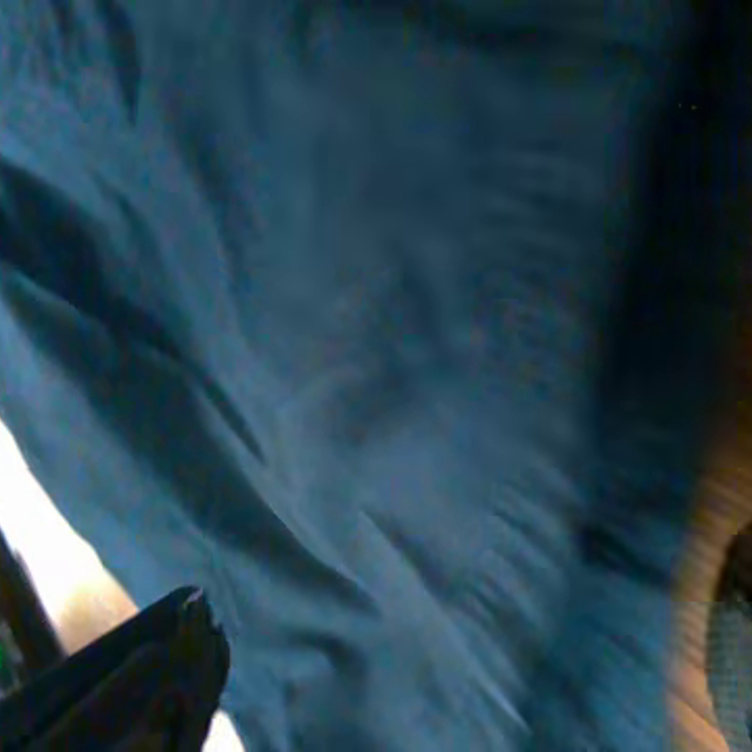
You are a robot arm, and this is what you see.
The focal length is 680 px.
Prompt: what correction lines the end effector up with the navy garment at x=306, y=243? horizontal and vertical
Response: 3.4 centimeters to the left, 3.7 centimeters up.

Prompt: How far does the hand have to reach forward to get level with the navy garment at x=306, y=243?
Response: Roughly 7.0 centimeters.

